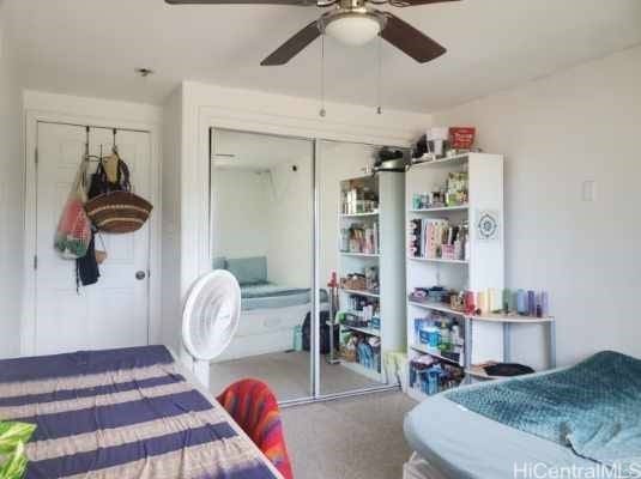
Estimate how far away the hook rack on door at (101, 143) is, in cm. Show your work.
Edge pixels: (96, 126), (96, 161)
True size: about 27.2 cm
Size in the image = 161 - 126 = 35 px
Focal length: about 460 px
Depth = focal length * true size / size in the image = 460 * 27.2 / 35 = 357.5 cm
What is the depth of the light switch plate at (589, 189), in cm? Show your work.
Edge pixels: (588, 180), (588, 201)
True size: about 12.8 cm
Size in the image = 201 - 180 = 21 px
Depth = focal length * true size / size in the image = 460 * 12.8 / 21 = 280.4 cm
